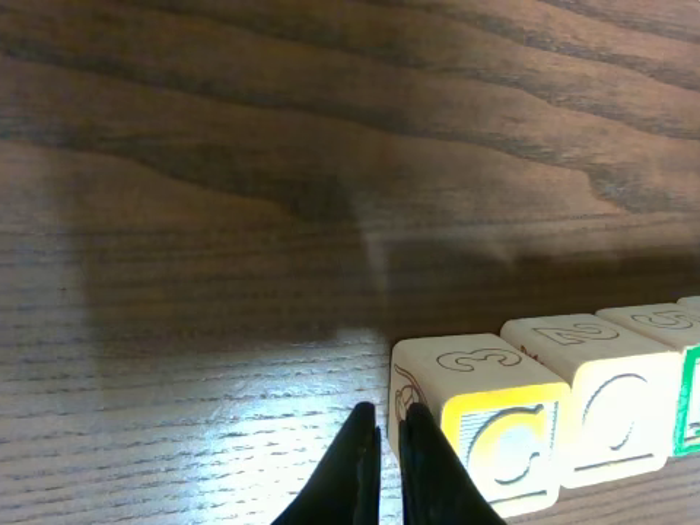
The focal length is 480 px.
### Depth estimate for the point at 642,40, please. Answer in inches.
roughly 4.6 in

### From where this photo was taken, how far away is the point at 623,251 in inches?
roughly 5.0 in

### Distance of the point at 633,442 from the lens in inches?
roughly 4.0 in

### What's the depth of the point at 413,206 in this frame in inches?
roughly 4.4 in

